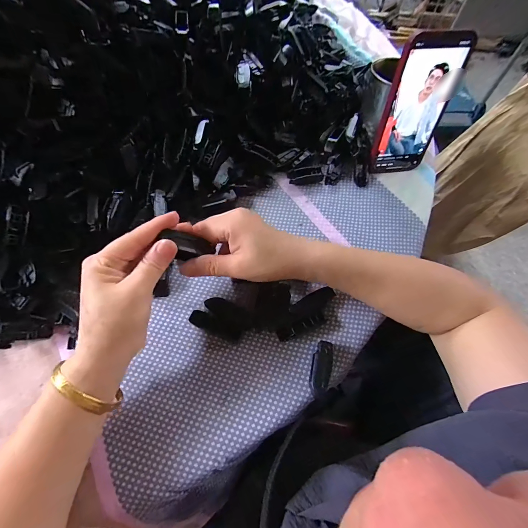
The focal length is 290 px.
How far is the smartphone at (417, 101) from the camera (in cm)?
35.4
